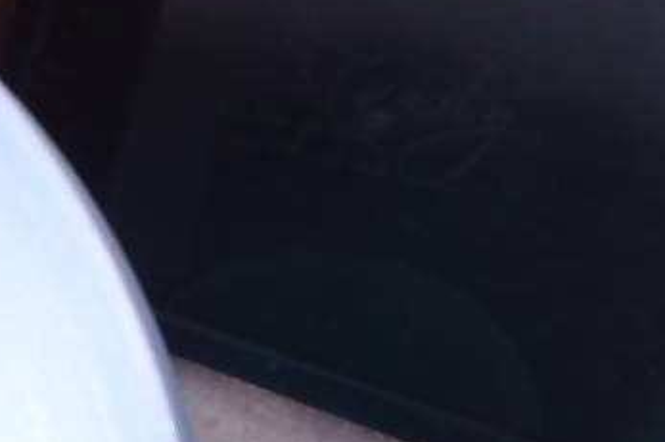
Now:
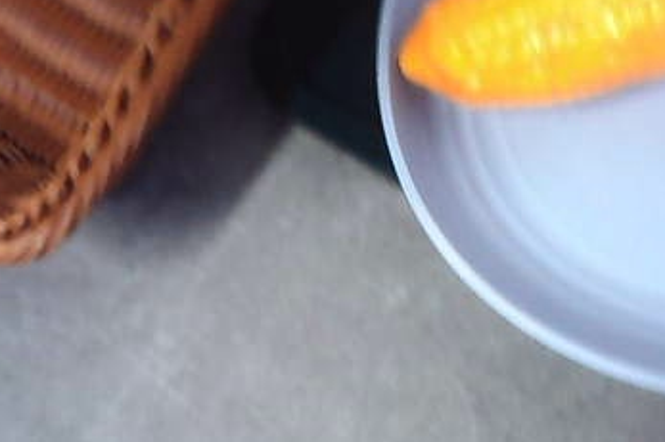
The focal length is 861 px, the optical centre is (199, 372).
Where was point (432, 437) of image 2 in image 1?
out of view
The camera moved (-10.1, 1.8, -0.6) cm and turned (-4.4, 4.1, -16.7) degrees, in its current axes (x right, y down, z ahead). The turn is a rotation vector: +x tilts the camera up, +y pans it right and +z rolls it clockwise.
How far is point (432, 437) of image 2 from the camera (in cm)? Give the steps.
Same point in image 1: out of view, so can't triangulate
Depth ≈ 26.8 cm
